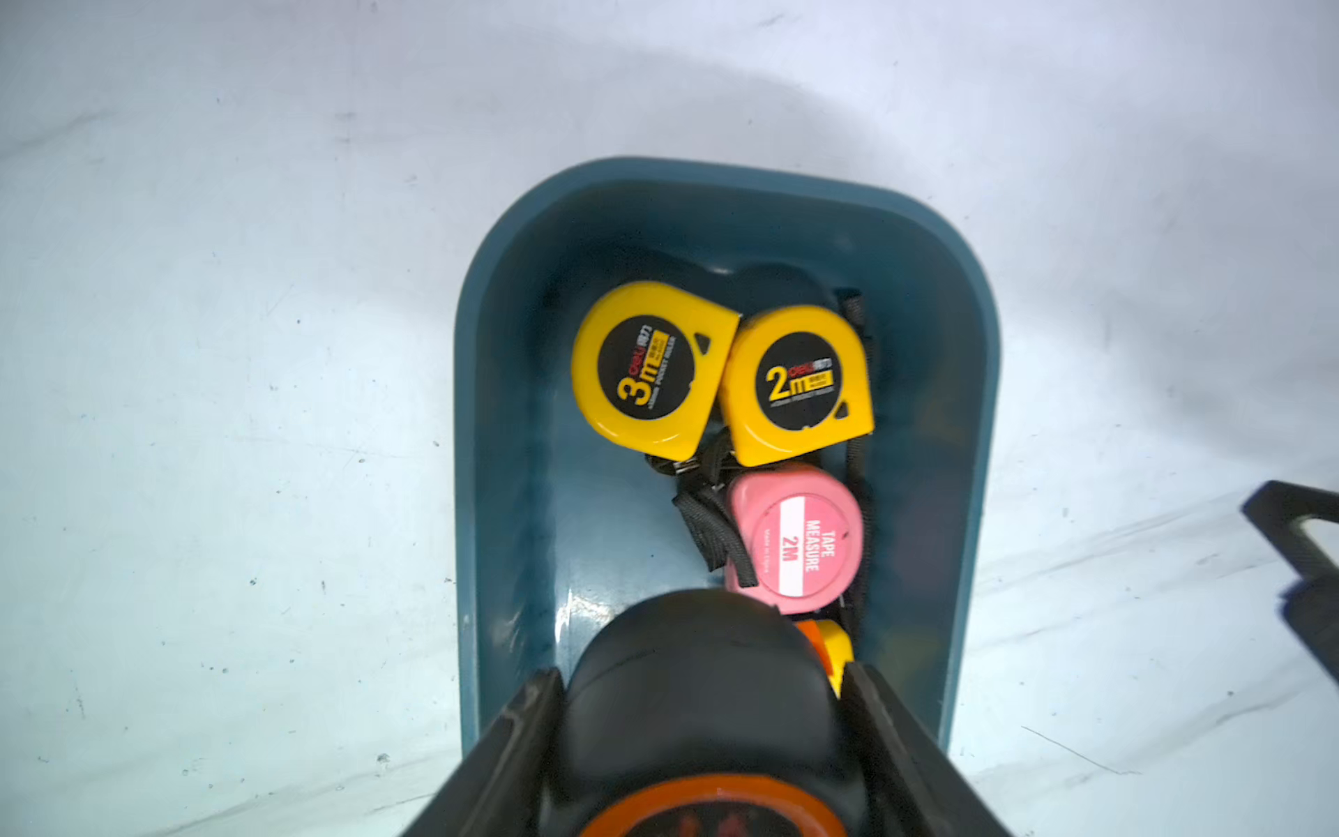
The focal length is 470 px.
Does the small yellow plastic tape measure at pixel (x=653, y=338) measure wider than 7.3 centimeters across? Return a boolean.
False
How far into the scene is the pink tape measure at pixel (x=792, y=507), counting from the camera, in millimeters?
Around 182 millimeters
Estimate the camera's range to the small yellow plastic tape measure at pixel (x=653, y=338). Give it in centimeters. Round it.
Around 16 centimeters
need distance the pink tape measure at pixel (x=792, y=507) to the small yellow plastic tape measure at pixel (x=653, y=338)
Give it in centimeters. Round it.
Around 8 centimeters
